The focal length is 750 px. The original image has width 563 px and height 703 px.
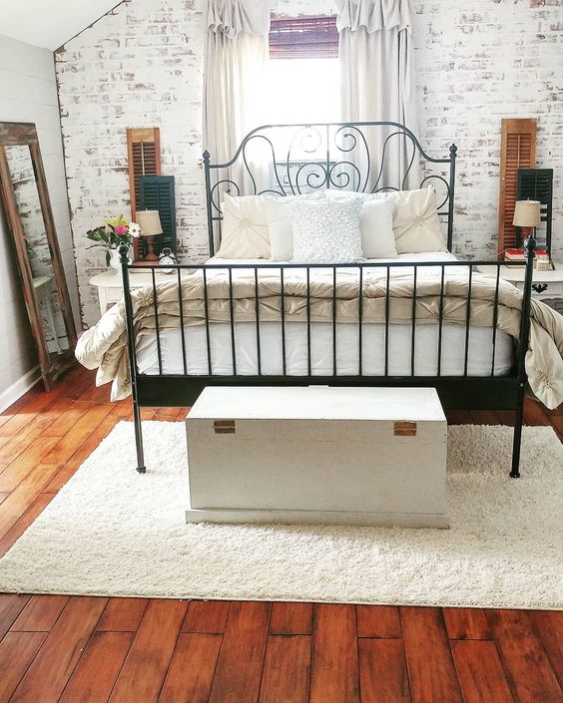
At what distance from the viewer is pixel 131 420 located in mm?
3842

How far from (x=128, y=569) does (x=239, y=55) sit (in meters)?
3.47

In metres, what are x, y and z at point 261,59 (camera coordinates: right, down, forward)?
(-0.13, -1.86, 4.77)

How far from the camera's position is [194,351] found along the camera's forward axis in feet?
10.1

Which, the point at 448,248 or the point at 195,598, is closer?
the point at 195,598

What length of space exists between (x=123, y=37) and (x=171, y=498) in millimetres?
3312

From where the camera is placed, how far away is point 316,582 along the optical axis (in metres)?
2.38

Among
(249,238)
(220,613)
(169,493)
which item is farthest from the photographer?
(249,238)

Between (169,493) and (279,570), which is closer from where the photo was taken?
(279,570)

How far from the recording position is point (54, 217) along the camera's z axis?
4.92 m

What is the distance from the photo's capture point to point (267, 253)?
4465 millimetres

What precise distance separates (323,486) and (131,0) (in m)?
3.67

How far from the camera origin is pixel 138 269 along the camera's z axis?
470cm

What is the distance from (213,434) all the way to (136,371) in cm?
62

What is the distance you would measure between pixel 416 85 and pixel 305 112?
73cm

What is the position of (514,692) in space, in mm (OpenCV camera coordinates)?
(594, 870, 1913)

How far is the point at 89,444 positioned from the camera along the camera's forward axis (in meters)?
3.57

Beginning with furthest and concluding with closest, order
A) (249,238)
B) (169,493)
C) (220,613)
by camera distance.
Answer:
(249,238), (169,493), (220,613)

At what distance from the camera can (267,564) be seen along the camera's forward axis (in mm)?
2482

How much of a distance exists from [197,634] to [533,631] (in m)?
0.97

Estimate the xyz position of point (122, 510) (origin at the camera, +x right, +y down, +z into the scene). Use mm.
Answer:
(-610, 608, 2875)

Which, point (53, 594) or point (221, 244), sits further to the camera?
point (221, 244)

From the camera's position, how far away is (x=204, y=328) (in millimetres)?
3061
